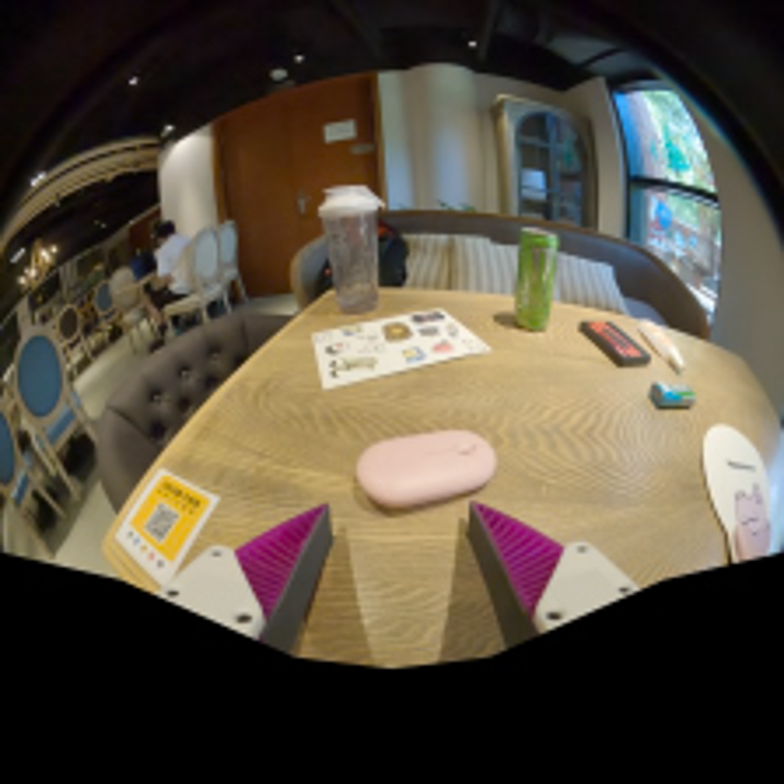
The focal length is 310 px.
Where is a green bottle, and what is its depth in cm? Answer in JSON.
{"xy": [537, 264], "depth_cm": 36.6}
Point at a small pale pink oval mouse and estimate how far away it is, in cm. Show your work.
Location: (404, 470)
Edges: (358, 481), (492, 454)
Size in pixels = √((492 − 358)² + (481 − 454)²) = 137 px
Physical size ≈ 10.3 cm
Depth = focal length × physical size ÷ size in pixels = 310 × 10.3 ÷ 137 = 23.3 cm
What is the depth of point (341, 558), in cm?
18.1
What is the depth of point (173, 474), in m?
0.241
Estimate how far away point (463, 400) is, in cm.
30.4
